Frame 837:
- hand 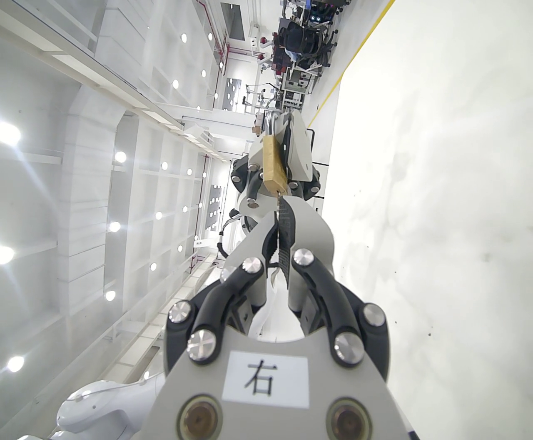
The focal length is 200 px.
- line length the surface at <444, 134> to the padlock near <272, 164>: 8.1 inches.
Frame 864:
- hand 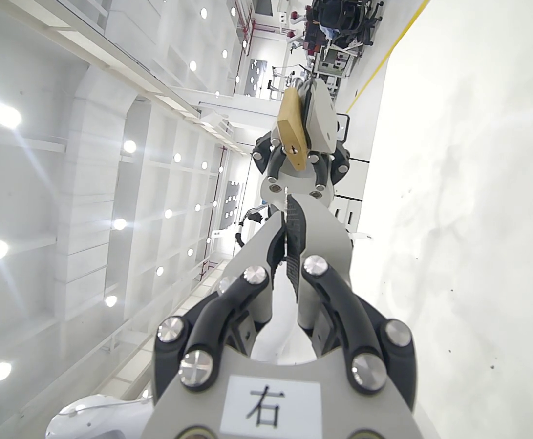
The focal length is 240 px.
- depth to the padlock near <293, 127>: 7.1 inches.
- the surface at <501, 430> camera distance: 6.5 inches.
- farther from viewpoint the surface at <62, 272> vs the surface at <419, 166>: The surface at <62, 272>.
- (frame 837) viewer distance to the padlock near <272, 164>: 5.1 inches.
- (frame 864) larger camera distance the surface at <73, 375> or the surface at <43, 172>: The surface at <73, 375>.
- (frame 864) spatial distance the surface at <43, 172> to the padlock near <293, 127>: 165.5 inches.
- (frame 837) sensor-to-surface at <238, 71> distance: 232.5 inches.
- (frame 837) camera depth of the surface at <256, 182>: 7.2 inches.
